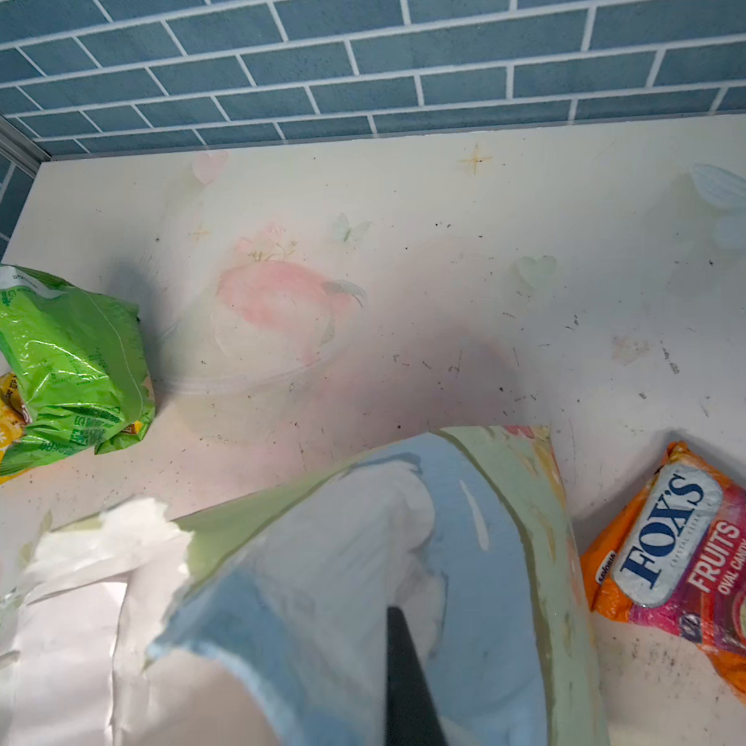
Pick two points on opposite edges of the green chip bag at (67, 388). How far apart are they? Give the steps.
Actual span ≈ 16.2 cm
Edge pixels: (47, 274), (79, 451)
Span in pixels = √((79 - 47)² + (451 - 274)²) = 180 px
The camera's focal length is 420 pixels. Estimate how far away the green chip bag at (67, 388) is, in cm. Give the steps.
Depth = focal length · actual span / span in pixels = 420 · 16.2 / 180 = 37.8 cm
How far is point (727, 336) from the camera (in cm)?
33.5
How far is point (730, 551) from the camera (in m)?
0.26
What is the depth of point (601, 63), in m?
0.39
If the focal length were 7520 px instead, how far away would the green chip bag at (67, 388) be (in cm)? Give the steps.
Depth = focal length · actual span / span in pixels = 7520 · 16.2 / 180 = 676.8 cm
